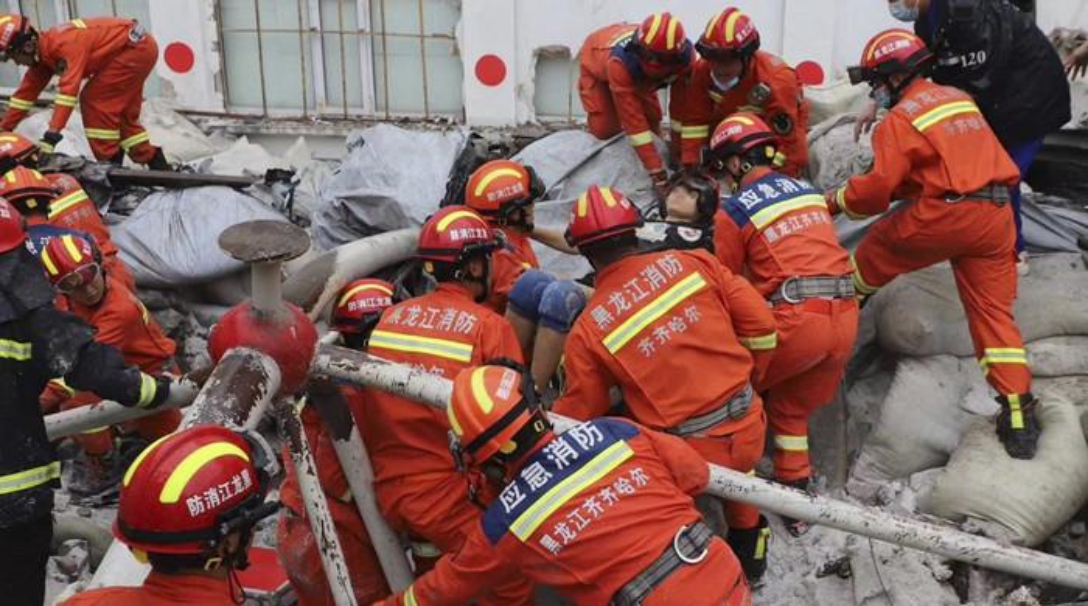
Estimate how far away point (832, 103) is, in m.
6.312
